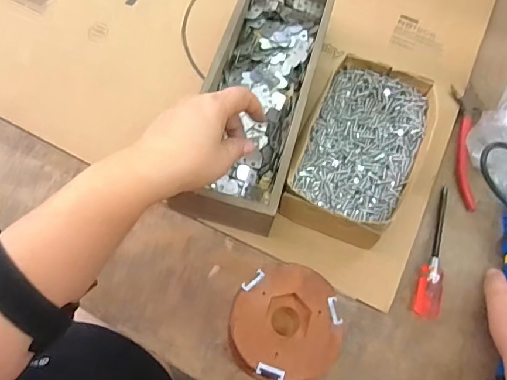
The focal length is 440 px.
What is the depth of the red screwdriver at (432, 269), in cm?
42.3
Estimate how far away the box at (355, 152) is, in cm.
43.8
